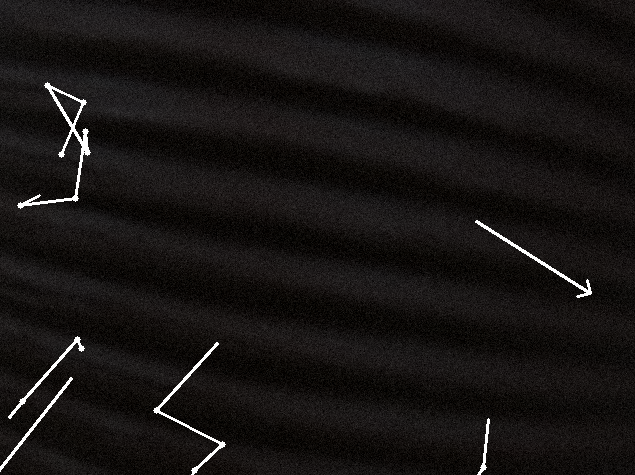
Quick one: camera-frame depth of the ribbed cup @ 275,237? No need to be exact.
5 cm
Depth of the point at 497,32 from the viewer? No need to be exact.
5 cm
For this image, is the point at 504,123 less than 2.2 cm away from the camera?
no
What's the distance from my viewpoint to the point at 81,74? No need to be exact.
5 cm
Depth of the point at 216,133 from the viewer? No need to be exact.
5 cm
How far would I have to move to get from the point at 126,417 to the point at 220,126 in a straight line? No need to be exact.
2 cm
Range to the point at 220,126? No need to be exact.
5 cm
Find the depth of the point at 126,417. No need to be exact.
5 cm
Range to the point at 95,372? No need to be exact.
5 cm
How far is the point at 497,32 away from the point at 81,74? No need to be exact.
3 cm
